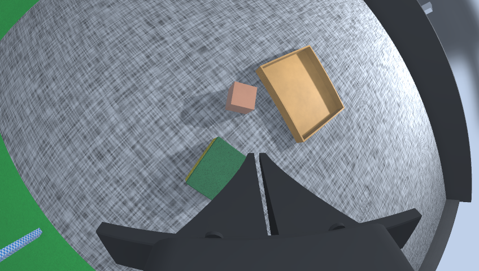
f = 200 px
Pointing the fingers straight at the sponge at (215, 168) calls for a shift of 4.8 cm left and 9.4 cm down.
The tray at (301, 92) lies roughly 32.0 cm from the fingertips.
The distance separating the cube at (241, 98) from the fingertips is 20.7 cm.
